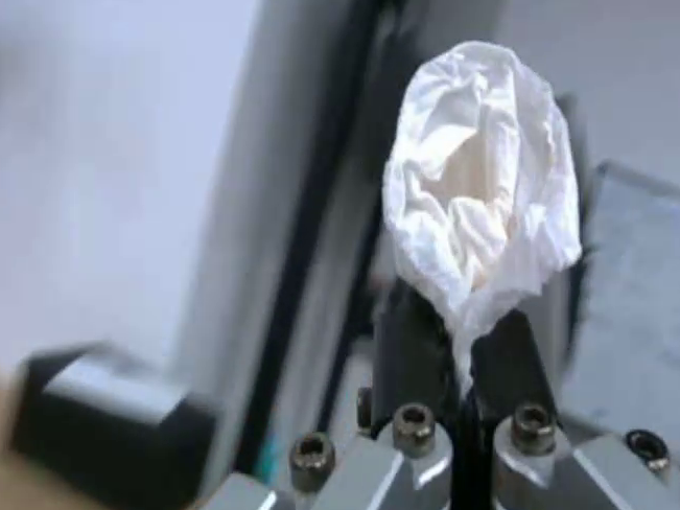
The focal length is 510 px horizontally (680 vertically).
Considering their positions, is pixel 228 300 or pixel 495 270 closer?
pixel 495 270

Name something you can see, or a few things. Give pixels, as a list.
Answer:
- crumpled tissue [481,205]

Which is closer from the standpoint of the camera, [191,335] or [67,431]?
[67,431]

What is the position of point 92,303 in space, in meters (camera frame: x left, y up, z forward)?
(0.342, -0.052, 0.750)

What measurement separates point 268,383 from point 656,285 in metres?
2.39

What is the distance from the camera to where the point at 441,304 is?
4.52 inches

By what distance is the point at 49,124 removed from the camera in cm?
77.5

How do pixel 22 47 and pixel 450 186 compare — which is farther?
pixel 22 47

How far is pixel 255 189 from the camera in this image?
0.89m

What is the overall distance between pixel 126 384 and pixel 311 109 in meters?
0.50

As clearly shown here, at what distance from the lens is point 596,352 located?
2.54 m

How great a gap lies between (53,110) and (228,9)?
27.5 cm

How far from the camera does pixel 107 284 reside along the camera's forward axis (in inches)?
29.38

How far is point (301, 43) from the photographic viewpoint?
35.27 inches

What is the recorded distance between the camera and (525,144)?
12.2 cm

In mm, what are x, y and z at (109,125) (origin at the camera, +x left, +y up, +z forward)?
(316, 133, 755)

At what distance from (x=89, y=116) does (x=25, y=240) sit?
16.2cm

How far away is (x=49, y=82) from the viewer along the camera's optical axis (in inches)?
30.61
